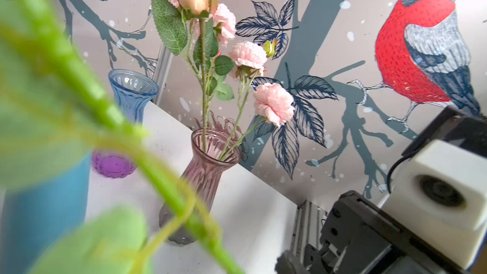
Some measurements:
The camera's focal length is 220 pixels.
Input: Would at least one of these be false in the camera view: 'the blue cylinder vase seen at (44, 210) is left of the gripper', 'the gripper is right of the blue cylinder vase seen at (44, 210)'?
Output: no
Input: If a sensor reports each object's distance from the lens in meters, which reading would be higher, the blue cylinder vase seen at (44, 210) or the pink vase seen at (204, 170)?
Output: the pink vase
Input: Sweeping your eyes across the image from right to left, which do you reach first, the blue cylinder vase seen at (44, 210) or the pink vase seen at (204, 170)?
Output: the pink vase
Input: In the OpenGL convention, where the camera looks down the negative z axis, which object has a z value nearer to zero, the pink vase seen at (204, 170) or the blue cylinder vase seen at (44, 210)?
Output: the blue cylinder vase
